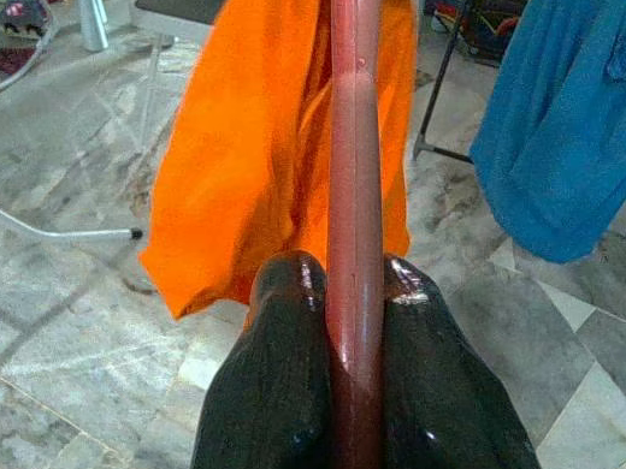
[request] Which one is closer up, the spot at (489, 351) or the spot at (621, 271)?
[reply] The spot at (489, 351)
[request] Camera distance of the spot at (494, 149)? No need to be exact.
[reply] 42 inches
[request] Depth-wise, which is further back, the spot at (395, 421) or the spot at (33, 431)?
[reply] The spot at (33, 431)
[request] The spot at (591, 285) or the spot at (324, 46), farther from camera?
[reply] The spot at (591, 285)
[request] How long would a straight line from the spot at (33, 431) to the spot at (494, 149) be? No need to be exact.
[reply] 41 inches
[request] distance the spot at (621, 271) and the spot at (489, 351)
No need to be exact.
[reply] 18 inches
